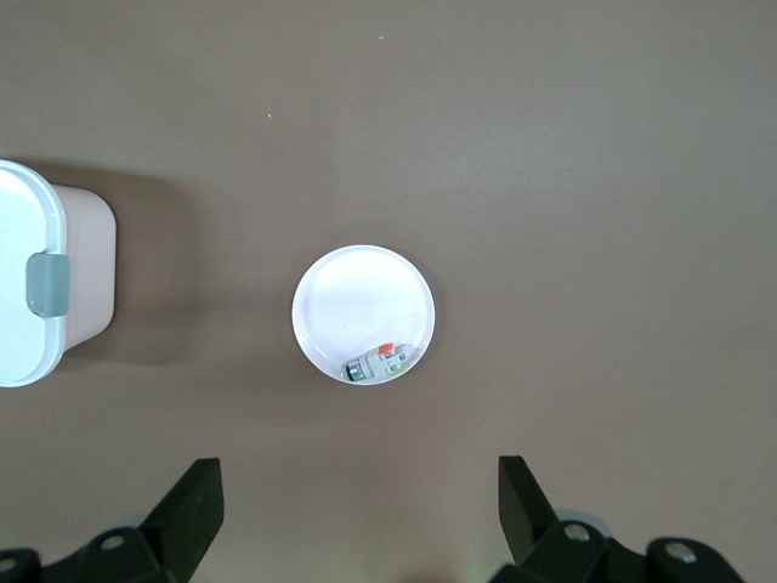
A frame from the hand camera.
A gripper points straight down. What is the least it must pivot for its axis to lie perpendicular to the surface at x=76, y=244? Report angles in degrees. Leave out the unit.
73
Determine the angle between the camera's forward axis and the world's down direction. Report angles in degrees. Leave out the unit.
9
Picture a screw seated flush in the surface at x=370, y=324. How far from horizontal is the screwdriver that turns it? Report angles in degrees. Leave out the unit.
88
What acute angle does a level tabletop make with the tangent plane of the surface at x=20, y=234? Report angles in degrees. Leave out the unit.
1
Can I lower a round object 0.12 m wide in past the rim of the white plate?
Yep.
